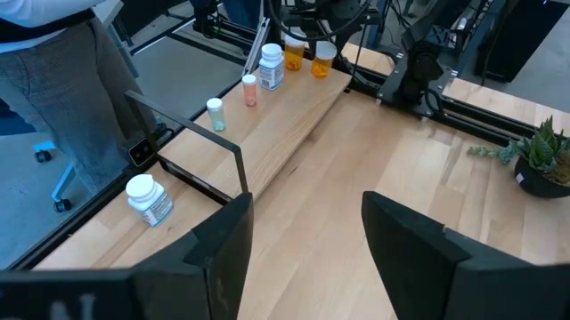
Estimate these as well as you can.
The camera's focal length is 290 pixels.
<question>left/right distance from the fingertips to the white bottle located at (149, 200)
a) left: 21.3 centimeters
b) right: 21.3 centimeters</question>
<answer>a) left: 21.3 centimeters</answer>
<question>Along the gripper's pointing direction, how far is the fingertip plane from the white bottle located at (149, 200)?
a) 5.8 centimeters
b) 27.7 centimeters
c) 12.7 centimeters</question>
<answer>b) 27.7 centimeters</answer>
<question>Compute the lateral displacement of the white cap located at (215, 103) from the center of the fingertips.
a) right: 13.4 centimeters
b) left: 13.4 centimeters</question>
<answer>b) left: 13.4 centimeters</answer>
